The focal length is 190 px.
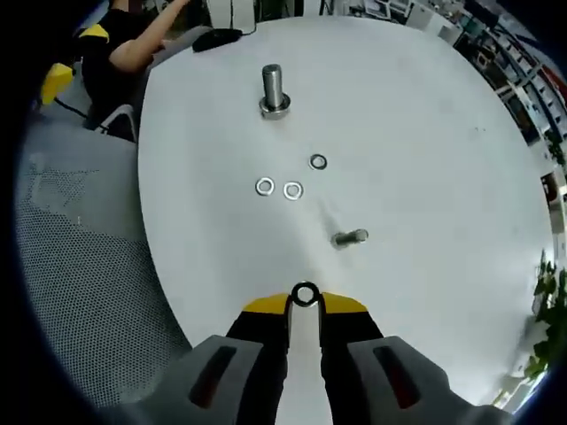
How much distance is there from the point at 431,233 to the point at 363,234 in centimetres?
13.1

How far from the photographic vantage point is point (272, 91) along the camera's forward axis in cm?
16.5

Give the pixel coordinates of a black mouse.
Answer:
[217, 36]

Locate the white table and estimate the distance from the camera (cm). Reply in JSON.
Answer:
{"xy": [424, 134], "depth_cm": 21.1}

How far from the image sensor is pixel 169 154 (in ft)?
0.625

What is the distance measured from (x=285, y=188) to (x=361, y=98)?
6.79 inches

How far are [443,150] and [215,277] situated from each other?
1.119 ft

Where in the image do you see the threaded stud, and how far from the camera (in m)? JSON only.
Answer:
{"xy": [273, 88], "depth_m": 0.162}

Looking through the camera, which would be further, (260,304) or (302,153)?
(302,153)

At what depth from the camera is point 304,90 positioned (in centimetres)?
21.6

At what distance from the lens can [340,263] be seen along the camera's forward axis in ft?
0.560

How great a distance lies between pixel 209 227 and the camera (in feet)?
0.569

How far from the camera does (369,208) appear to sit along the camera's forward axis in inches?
7.22

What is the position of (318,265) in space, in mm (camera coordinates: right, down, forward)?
(18, 51, 170)

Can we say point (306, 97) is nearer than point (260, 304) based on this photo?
No

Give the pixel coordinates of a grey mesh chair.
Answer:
(71, 266)

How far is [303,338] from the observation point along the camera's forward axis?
0.153 m

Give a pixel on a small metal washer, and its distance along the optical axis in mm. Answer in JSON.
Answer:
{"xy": [306, 293], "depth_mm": 123}

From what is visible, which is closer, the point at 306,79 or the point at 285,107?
the point at 285,107

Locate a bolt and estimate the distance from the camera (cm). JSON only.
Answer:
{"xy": [350, 237], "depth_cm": 13.1}

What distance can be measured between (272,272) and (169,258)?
117 mm

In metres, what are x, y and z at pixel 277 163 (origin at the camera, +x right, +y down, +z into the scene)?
(-0.022, -0.050, 0.191)

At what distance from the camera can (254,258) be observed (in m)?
0.169
